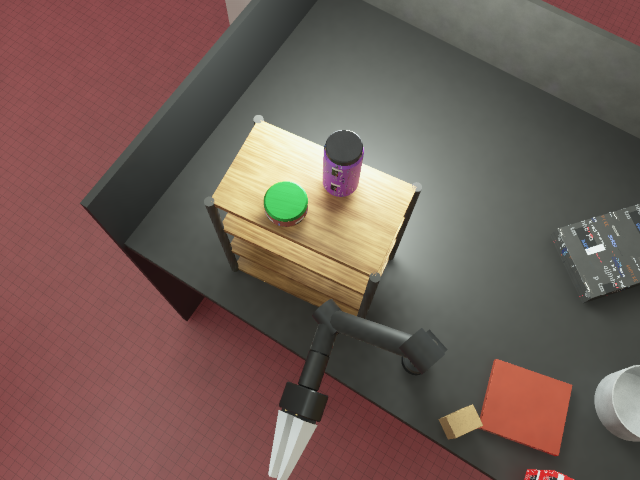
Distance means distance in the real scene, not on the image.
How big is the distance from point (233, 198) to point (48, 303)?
1.611 meters

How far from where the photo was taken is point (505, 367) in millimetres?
1449

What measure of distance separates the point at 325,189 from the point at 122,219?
0.609m

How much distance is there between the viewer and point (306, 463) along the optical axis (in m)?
2.217

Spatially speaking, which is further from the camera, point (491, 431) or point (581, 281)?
point (581, 281)

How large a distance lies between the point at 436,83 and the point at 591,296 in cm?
74.9

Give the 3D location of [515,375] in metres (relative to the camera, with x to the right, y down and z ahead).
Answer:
(0.477, 0.331, 1.442)

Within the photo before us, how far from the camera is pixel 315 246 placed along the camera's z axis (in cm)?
112.4

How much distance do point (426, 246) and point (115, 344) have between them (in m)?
1.411

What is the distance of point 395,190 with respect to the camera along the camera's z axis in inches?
45.96

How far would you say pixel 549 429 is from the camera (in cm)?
139.9

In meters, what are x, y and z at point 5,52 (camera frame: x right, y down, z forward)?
(-1.517, -0.904, 2.849)

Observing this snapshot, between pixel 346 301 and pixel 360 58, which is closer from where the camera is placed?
pixel 346 301

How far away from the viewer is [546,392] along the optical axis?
1.429m

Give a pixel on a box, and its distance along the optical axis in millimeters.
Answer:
[460, 422], 1341 millimeters

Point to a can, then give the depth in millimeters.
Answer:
[285, 203], 1116 millimeters

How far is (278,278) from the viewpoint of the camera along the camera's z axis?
5.009ft

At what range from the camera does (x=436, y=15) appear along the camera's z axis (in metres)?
1.748

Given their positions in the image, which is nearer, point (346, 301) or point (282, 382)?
point (346, 301)
